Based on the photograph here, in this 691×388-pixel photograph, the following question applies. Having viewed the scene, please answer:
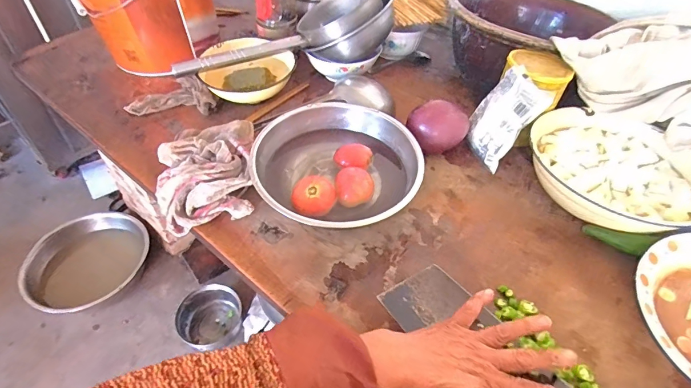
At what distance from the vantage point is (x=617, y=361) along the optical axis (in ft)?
1.39

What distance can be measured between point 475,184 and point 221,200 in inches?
15.16

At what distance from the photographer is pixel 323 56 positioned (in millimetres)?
700

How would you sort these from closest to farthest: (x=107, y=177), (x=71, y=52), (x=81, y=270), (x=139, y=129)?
(x=139, y=129) < (x=71, y=52) < (x=81, y=270) < (x=107, y=177)

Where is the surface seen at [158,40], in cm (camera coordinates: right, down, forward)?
(-38.0, -31.2, 77.9)

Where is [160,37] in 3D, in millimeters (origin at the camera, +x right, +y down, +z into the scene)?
(-374, -316, 774)

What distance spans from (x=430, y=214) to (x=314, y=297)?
0.21m

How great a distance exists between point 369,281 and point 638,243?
0.35 meters

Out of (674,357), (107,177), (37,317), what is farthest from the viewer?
(107,177)

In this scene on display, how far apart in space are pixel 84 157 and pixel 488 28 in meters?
1.39

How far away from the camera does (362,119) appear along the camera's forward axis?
22.49 inches

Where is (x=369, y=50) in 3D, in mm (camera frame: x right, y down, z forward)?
(43, -262, 699)

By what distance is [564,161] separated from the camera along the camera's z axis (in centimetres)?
57.2

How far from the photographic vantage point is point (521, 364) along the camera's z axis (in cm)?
34.3

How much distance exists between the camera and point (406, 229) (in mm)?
554

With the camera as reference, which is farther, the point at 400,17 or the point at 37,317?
the point at 37,317

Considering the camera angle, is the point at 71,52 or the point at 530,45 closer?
the point at 530,45

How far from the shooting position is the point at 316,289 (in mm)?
486

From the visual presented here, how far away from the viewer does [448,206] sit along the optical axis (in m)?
0.57

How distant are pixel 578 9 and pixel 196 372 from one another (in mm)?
977

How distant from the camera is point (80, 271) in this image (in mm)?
1187

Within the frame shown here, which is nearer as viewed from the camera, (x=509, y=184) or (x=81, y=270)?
(x=509, y=184)

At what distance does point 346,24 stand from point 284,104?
183 millimetres
